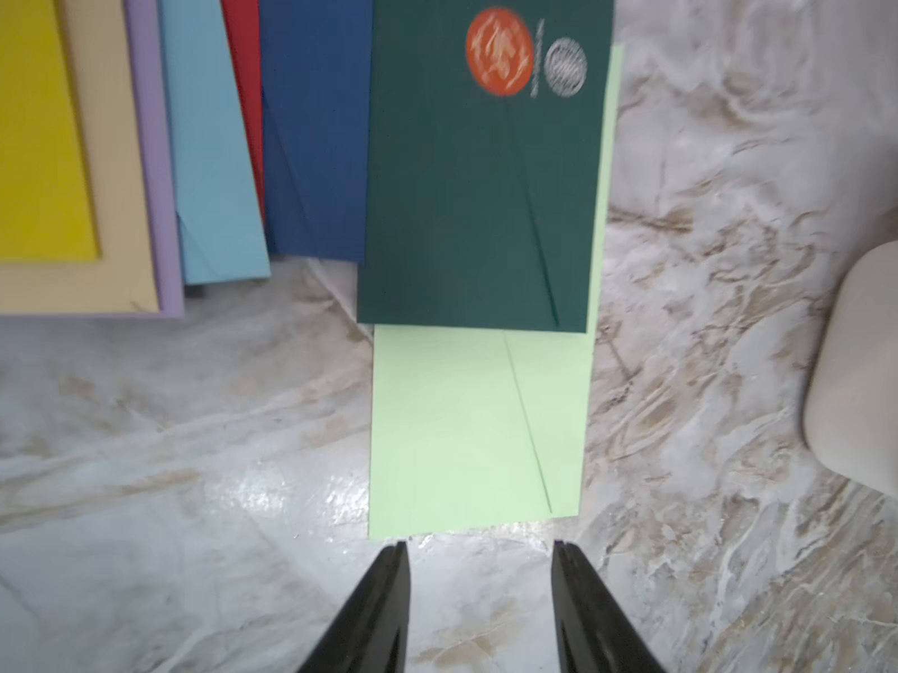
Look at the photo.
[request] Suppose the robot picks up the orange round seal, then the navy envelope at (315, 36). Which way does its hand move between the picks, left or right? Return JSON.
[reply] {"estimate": "left"}
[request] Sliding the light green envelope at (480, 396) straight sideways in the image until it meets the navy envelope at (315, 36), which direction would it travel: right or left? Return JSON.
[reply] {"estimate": "left"}
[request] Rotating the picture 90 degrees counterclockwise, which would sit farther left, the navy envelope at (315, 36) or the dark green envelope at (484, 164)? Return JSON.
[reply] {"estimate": "the navy envelope"}
